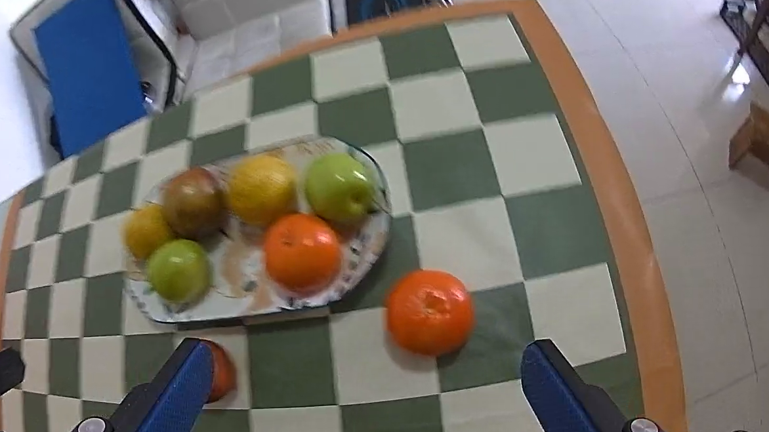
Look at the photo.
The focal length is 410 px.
As the frame is displayed, does the orange at 428,304 sit down or up from the blue cushion at 82,43?
down
So to get the blue cushion at 82,43 to the orange at 428,304, are we moving it closer to the camera or farther from the camera?
closer
Please say whether the orange at 428,304 is narrow enough for gripper fingers that open to 10 cm. Return a boolean.
true
To be horizontally centred in the wrist-camera photo, does the blue cushion at 82,43 need to move right or left?
right
If the orange at 428,304 were picked up and set down at the blue cushion at 82,43, which way would it have moved across the image: left or right?
left
